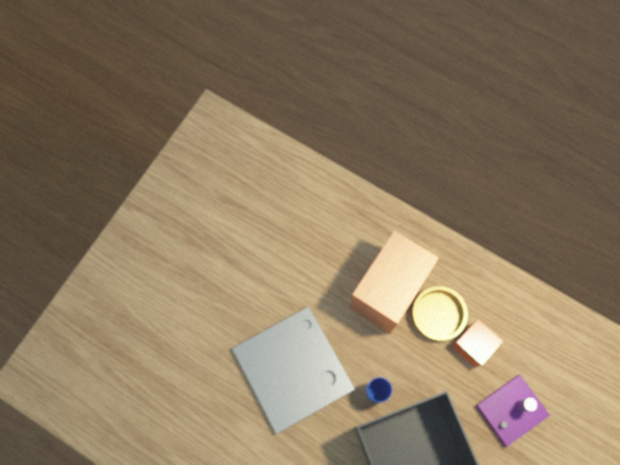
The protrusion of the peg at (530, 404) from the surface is 4.8 centimetres.
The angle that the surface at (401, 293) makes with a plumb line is 90 deg.
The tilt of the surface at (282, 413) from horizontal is 0 deg.
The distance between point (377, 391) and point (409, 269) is 17.2 centimetres.
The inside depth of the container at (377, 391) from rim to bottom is 4.7 centimetres.
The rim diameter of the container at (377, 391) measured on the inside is 2.9 centimetres.
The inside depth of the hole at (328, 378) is 0.8 centimetres.
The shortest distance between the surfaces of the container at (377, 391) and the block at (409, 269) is 6.3 centimetres.
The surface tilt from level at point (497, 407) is 0 deg.
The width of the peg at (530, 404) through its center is 1.4 centimetres.
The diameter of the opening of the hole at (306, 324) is 1.4 centimetres.
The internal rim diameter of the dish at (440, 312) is 6.3 centimetres.
